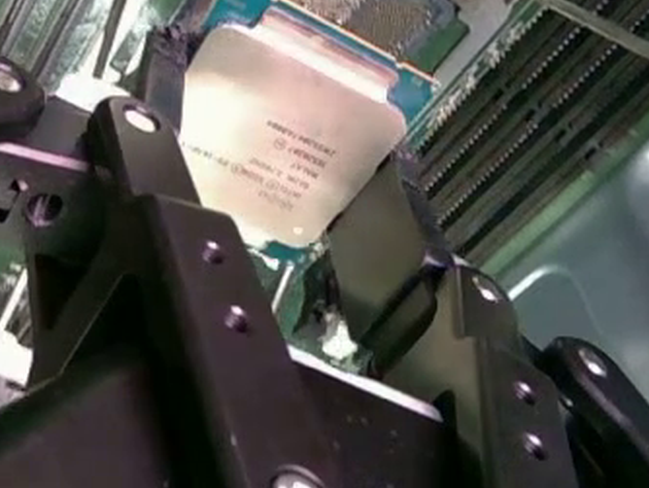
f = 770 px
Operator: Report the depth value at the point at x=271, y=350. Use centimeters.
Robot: 7.8 centimeters
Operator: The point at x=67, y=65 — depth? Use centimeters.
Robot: 17.0 centimeters
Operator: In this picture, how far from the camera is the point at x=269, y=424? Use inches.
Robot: 2.7 inches
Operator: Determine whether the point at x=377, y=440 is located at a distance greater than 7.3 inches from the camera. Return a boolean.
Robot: false
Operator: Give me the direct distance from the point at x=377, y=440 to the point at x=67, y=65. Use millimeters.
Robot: 122 millimeters
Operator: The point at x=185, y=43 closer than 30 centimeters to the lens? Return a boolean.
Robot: true
